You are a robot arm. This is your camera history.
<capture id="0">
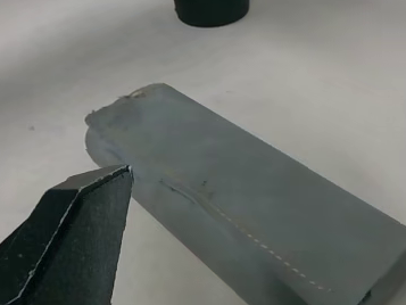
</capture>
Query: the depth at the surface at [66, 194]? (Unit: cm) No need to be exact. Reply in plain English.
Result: It's roughly 8 cm from the lens.
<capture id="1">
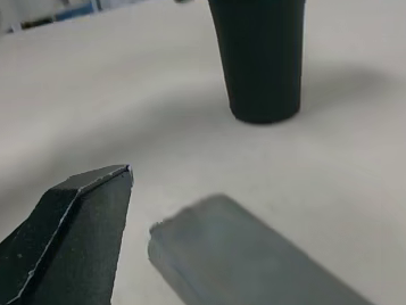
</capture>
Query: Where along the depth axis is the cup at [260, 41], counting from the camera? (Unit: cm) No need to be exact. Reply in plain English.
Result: Maybe 29 cm.
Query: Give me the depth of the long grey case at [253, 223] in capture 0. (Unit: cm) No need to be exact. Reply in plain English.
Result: Maybe 15 cm.
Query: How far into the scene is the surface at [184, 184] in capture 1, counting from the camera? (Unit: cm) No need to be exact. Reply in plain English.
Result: I'd say 30 cm.
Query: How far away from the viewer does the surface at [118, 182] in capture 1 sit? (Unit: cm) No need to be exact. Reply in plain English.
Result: That's 10 cm.
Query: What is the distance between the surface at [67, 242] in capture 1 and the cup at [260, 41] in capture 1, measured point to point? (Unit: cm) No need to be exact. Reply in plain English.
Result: 25 cm
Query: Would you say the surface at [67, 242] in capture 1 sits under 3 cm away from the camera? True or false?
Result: false
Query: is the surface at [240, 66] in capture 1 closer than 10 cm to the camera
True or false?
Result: false
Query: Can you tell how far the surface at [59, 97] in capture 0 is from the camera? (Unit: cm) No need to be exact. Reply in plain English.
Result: Depth: 28 cm.
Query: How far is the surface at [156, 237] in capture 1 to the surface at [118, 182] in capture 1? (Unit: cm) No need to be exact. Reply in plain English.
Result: My estimate is 12 cm.
